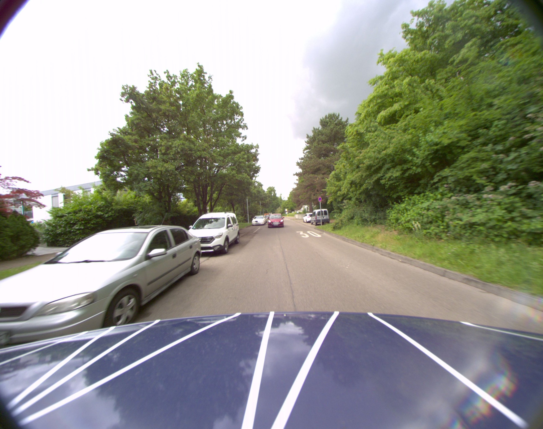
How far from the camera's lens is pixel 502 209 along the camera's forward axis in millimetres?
4600

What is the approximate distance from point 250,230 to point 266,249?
10898 millimetres

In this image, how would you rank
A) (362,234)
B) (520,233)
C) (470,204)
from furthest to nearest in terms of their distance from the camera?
1. (362,234)
2. (470,204)
3. (520,233)

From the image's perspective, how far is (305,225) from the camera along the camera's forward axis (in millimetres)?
24590

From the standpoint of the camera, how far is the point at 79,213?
1113 centimetres

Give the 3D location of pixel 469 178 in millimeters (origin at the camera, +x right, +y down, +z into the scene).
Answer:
(5410, -1045, 5242)

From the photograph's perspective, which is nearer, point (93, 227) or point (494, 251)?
point (494, 251)

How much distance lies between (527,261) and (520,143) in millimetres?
3187

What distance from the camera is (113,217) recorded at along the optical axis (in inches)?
512

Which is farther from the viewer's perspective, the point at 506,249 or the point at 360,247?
the point at 360,247

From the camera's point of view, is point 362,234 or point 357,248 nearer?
point 357,248

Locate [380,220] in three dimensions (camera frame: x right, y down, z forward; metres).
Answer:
(5.93, 0.21, 10.43)

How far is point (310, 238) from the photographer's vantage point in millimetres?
12540

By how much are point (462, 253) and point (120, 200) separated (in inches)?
729

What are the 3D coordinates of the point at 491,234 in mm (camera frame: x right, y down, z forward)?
(5496, 444, 4790)

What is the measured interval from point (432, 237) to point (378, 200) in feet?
16.1

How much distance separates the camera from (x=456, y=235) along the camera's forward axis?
5.46 metres

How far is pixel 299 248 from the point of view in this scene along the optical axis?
9243 millimetres

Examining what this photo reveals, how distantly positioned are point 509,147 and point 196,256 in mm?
8654

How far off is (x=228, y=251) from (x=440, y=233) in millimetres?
7799

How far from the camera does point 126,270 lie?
2968mm

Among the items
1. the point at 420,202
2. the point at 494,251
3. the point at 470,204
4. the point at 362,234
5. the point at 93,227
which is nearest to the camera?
the point at 494,251

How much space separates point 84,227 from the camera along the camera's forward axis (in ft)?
35.8
